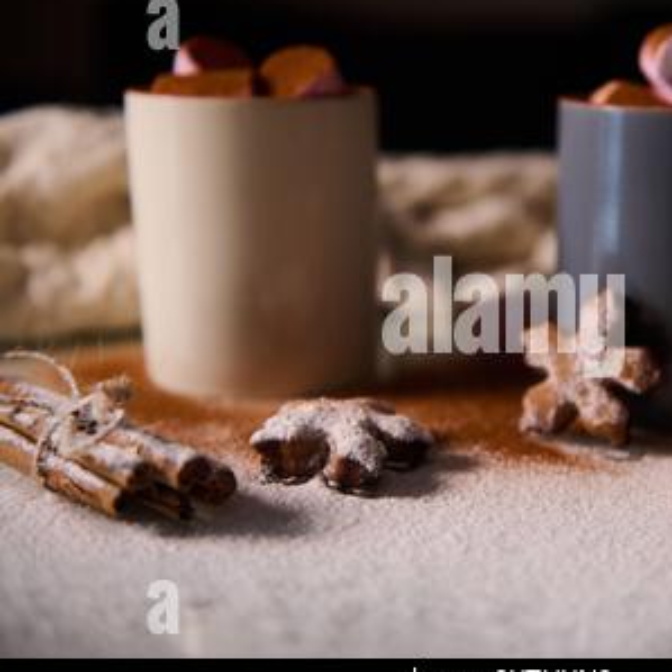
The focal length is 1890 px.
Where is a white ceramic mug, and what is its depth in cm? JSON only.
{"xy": [255, 241], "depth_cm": 58.7}
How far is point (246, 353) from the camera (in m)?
0.60
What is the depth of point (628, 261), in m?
0.57
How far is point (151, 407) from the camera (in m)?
0.59
